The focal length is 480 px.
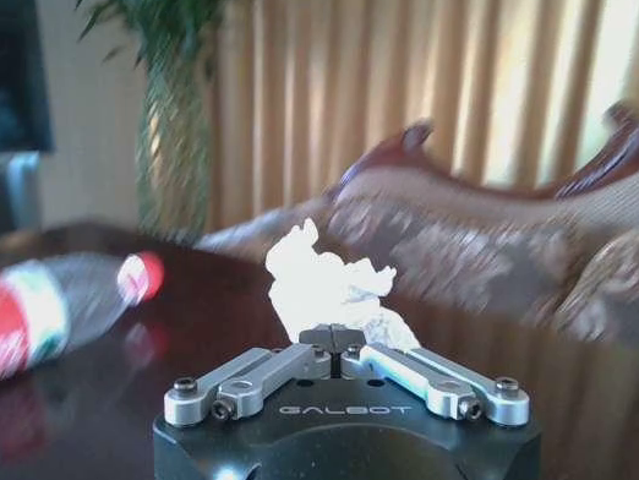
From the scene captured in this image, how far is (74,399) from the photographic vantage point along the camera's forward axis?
0.286m

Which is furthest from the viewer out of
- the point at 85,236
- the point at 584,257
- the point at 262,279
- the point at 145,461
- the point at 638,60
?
the point at 638,60

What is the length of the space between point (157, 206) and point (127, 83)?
3.330ft

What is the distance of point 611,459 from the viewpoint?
0.836 feet

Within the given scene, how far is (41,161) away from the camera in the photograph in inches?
91.21

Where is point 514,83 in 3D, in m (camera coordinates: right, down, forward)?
(0.773, -0.620, 1.897)

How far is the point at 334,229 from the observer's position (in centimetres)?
149.5

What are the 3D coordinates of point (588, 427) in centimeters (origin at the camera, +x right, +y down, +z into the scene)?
(15.3, 10.7, 27.8)

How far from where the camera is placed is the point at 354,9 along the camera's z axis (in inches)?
84.68

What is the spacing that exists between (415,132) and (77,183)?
1.849 m

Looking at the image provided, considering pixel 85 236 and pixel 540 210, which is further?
pixel 540 210

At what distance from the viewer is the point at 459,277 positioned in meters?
1.322

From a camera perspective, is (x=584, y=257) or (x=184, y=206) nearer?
(x=584, y=257)

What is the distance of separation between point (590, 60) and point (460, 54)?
0.479m

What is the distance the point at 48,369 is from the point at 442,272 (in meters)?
1.152

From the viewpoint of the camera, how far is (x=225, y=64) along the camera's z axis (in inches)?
100.48

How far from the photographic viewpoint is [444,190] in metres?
1.561
